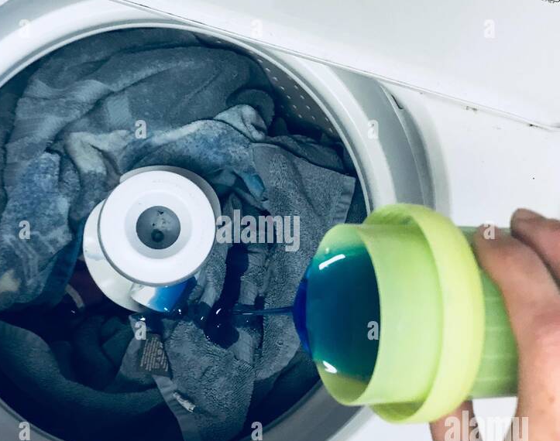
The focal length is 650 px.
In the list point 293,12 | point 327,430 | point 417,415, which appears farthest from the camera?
point 327,430

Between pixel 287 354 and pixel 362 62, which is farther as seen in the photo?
pixel 287 354

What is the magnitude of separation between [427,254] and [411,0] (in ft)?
0.63

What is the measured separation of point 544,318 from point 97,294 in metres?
0.50

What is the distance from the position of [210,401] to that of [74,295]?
7.8 inches

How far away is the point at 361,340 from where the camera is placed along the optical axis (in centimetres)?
43

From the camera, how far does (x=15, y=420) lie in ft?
2.00

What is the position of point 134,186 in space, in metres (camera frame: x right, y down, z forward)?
(-0.14, -0.03, 0.63)

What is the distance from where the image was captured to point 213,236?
2.14 feet

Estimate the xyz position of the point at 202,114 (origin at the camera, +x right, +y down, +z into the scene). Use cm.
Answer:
(-8, -11, 70)

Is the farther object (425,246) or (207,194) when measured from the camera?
(207,194)

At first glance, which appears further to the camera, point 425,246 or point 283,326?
point 283,326

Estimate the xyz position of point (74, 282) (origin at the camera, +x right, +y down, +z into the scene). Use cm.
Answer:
(-23, 7, 71)

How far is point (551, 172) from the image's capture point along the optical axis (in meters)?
0.56

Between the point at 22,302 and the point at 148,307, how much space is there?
0.13m

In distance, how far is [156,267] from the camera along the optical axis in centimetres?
62

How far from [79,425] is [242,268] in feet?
0.77

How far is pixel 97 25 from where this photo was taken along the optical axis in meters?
0.67

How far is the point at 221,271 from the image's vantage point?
0.69 meters

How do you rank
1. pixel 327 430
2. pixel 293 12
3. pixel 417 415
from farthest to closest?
pixel 327 430 > pixel 293 12 > pixel 417 415

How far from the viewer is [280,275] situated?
68 cm

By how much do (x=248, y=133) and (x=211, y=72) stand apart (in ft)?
0.25

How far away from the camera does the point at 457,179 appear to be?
22.1 inches
